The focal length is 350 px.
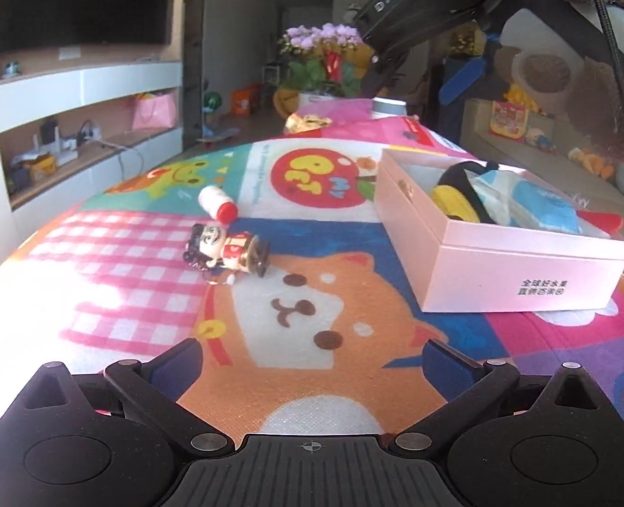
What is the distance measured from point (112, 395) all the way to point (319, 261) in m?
0.21

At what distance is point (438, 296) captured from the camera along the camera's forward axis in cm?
21.9

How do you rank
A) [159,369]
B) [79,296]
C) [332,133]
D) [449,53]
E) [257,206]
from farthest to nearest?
[449,53] > [332,133] > [257,206] > [79,296] > [159,369]

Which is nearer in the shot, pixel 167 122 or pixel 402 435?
pixel 402 435

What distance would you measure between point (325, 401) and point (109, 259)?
0.680ft

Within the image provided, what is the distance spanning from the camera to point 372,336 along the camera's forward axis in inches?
8.11

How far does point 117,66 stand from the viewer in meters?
1.56

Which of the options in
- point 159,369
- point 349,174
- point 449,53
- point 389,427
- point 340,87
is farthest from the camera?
point 449,53

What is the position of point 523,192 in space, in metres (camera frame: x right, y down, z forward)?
(0.173, -0.050, 0.244)

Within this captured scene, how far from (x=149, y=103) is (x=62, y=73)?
985 mm

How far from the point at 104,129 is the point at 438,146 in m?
2.22

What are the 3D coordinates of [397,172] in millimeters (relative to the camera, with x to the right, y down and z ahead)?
(78, -74, 306)

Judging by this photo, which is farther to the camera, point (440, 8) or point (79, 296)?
point (79, 296)

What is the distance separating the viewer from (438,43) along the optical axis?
7.741 ft

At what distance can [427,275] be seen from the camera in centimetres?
22.0

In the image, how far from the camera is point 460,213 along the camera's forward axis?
274 mm

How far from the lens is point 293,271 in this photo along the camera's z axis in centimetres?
26.5

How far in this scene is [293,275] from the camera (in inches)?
10.22

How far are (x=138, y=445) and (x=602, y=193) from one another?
1.58m

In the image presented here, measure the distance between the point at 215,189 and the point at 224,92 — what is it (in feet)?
13.21

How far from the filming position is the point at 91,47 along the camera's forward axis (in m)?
1.42

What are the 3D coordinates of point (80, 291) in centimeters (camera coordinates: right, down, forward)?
(-17.1, 2.8, 21.5)

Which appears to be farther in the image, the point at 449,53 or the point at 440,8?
the point at 449,53
